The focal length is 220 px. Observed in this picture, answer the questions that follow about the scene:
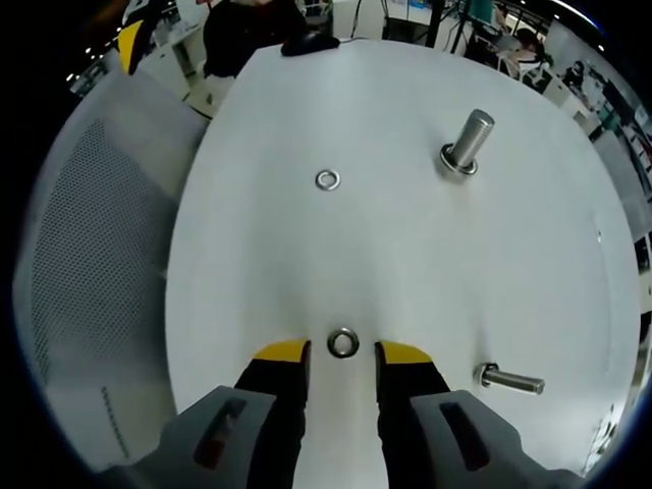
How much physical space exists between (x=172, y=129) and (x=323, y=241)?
21.2 cm

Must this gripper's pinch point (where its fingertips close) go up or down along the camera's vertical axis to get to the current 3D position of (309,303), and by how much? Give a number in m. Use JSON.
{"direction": "up", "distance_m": 0.029}

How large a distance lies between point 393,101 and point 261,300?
23.6cm

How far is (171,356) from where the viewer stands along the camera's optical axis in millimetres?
116

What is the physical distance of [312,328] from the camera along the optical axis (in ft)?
0.408

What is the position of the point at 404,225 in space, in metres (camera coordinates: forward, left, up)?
(0.144, -0.050, 0.017)

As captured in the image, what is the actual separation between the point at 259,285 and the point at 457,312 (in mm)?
133

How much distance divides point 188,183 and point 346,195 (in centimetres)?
14.8

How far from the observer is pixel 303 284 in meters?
0.133

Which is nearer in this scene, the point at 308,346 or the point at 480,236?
the point at 308,346

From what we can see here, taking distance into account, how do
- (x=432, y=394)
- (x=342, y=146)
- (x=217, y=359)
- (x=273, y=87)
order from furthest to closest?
(x=273, y=87), (x=342, y=146), (x=217, y=359), (x=432, y=394)

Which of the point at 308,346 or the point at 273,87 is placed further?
the point at 273,87

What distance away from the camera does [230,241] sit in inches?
5.66

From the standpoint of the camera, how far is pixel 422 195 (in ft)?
0.497

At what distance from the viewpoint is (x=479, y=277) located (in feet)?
0.426

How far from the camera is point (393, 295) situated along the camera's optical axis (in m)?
0.129

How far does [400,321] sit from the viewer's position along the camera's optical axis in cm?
12.4

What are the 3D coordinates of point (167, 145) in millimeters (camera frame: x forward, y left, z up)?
(158, 175, 111)

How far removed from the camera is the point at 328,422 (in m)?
0.104

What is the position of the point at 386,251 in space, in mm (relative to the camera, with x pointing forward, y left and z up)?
(138, -35, -1)

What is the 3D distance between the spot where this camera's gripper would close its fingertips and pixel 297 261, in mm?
62

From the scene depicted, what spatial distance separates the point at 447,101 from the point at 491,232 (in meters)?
0.186

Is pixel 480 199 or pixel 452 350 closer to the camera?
pixel 452 350

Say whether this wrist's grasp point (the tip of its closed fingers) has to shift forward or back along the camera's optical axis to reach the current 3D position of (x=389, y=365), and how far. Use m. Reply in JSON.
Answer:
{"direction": "back", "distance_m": 0.047}

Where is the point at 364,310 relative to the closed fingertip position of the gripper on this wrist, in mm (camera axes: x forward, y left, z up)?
(2, -15, 25)

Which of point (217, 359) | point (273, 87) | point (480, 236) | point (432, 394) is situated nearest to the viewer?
point (432, 394)

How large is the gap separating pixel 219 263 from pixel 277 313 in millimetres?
56
